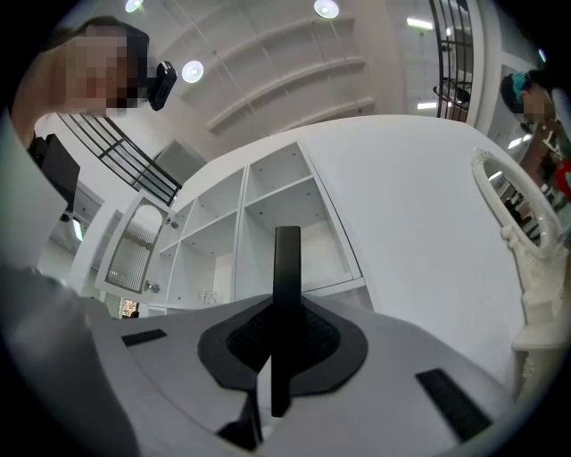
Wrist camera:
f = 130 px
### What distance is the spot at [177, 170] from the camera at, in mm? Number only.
3343

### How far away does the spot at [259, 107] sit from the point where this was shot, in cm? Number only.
311

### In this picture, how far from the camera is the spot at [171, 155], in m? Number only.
2.94

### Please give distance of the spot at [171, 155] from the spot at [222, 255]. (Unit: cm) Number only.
433

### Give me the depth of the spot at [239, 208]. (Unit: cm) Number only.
47

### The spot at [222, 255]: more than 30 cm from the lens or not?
Yes.

